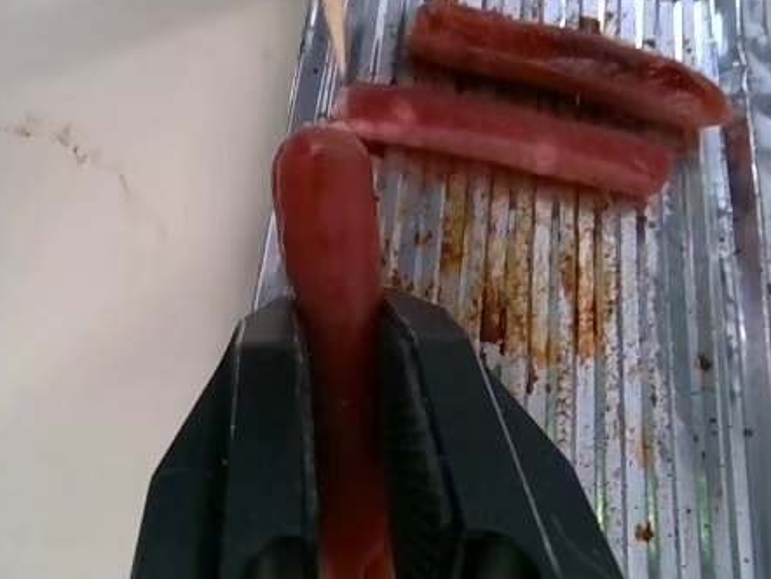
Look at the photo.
What's the grasp width for the sausage at (x=463, y=39)? -> 1.8 centimeters.
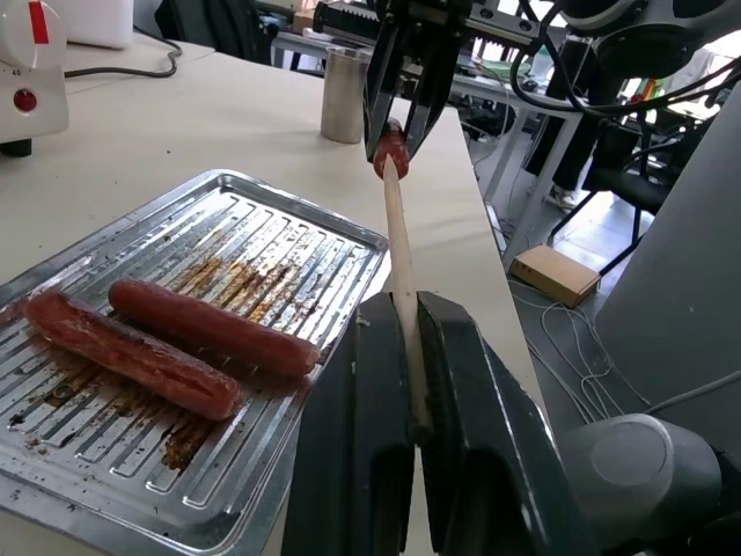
What's the grasp width for the smooth deep-red sausage at (x=73, y=324)? -> 1.7 centimeters.
